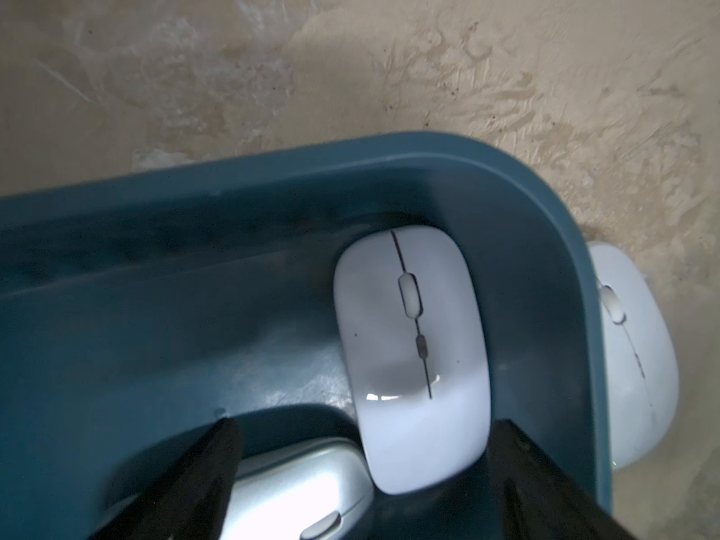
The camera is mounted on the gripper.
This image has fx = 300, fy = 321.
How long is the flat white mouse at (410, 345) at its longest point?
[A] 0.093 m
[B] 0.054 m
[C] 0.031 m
[A]
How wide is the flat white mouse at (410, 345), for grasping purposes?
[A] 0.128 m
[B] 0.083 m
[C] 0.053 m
[C]
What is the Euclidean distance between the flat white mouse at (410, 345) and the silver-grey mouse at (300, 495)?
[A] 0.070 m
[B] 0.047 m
[A]
